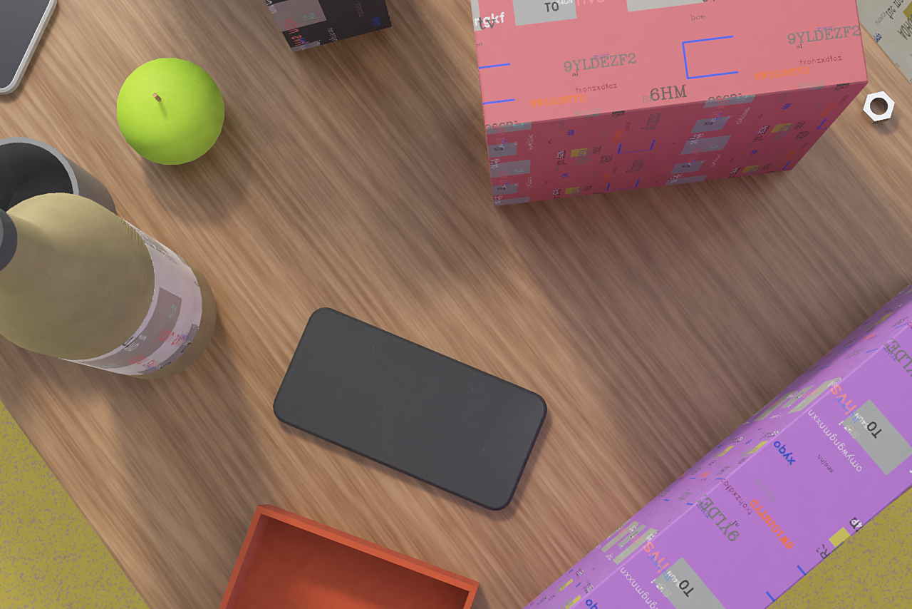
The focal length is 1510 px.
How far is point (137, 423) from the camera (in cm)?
88.3
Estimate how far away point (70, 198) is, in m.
0.701
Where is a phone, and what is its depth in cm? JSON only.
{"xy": [410, 408], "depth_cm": 86.9}
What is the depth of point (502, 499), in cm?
86.1
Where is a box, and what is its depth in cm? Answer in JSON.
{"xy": [657, 90], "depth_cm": 68.8}
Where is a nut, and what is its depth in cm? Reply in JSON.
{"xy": [881, 99], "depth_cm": 88.0}
